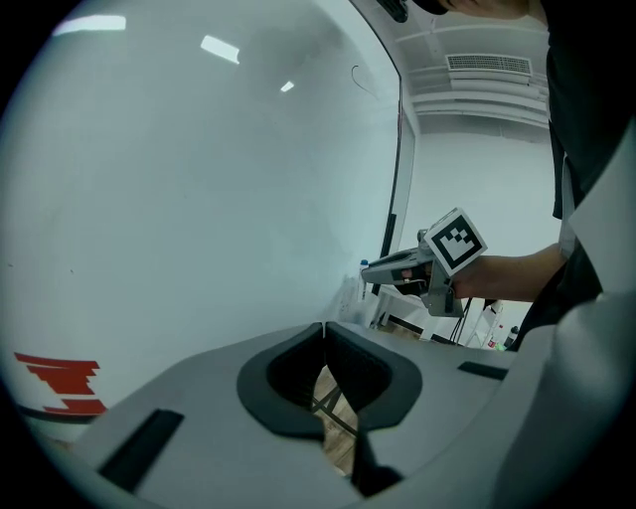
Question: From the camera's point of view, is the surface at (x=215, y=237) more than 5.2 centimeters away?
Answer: Yes

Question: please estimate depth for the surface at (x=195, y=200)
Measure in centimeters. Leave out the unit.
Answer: 10.0

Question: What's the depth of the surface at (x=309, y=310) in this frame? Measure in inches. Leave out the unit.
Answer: 9.7

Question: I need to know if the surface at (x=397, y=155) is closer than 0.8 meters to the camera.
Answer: Yes

